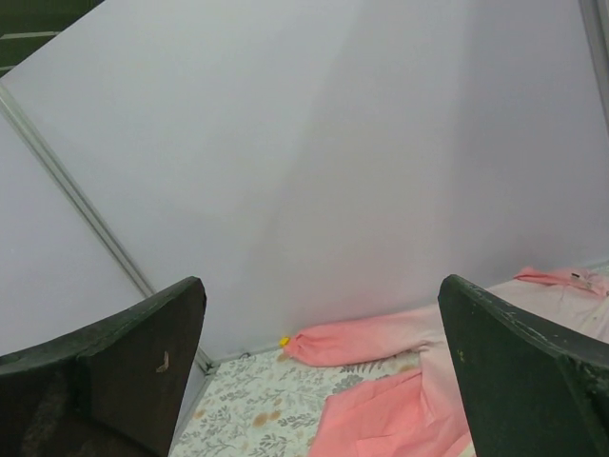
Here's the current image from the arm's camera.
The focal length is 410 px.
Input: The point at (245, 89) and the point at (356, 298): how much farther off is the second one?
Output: approx. 17.6 centimeters
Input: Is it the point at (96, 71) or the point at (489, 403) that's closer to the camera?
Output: the point at (489, 403)
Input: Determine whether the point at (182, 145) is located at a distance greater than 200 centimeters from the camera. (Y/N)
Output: N
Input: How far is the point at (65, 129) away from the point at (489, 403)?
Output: approx. 116.3 centimeters
